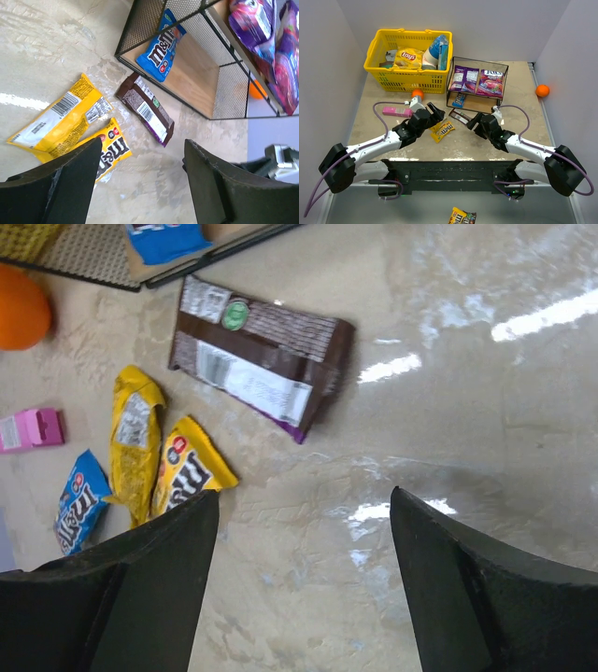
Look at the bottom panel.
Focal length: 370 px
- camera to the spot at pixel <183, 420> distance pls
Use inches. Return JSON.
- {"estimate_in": 10}
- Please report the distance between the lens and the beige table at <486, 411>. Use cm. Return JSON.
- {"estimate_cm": 15}
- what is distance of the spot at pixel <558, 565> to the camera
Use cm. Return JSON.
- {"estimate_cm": 7}
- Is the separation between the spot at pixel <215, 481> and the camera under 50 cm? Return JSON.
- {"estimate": true}
